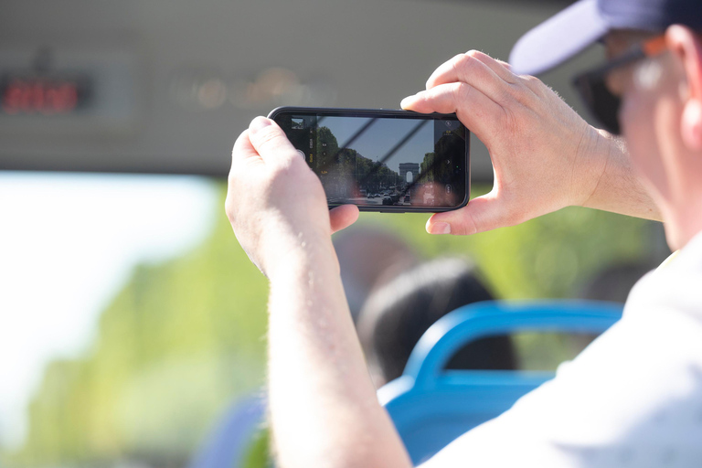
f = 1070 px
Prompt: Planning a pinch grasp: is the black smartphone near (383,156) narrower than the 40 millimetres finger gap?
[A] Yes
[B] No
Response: [B] No

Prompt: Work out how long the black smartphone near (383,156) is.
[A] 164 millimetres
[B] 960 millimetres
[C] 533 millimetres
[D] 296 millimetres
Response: [A] 164 millimetres

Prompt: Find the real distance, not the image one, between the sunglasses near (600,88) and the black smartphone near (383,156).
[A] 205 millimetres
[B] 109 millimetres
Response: [A] 205 millimetres

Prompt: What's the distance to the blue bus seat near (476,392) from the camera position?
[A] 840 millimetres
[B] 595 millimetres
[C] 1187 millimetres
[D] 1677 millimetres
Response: [C] 1187 millimetres

